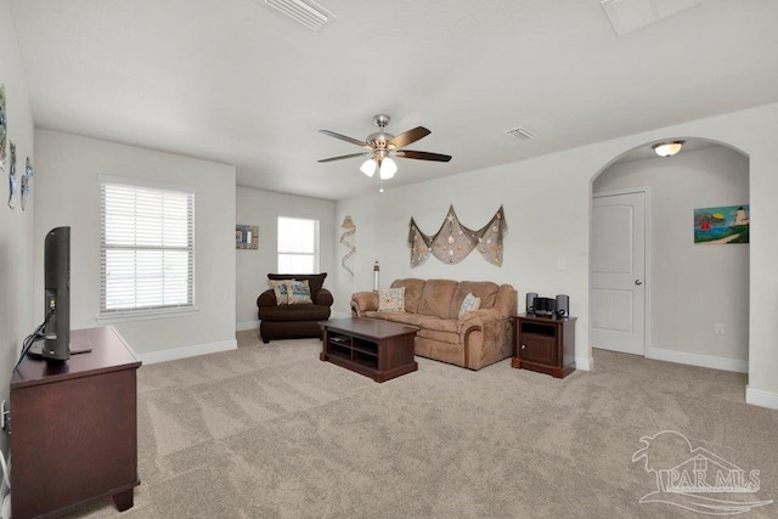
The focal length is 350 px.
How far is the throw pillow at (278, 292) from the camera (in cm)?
541.4
